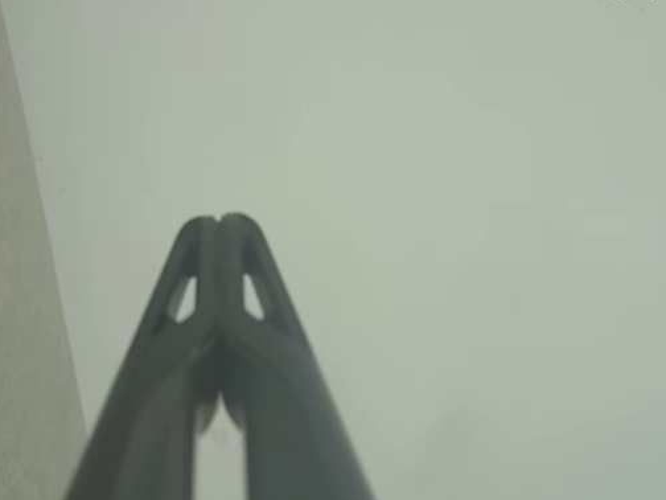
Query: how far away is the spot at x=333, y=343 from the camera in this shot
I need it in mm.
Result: 848 mm
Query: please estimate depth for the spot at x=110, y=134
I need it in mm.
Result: 634 mm
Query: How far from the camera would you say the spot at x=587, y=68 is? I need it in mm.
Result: 646 mm
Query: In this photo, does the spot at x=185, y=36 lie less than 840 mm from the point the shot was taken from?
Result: Yes
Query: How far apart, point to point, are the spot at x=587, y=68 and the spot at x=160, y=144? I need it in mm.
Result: 424 mm
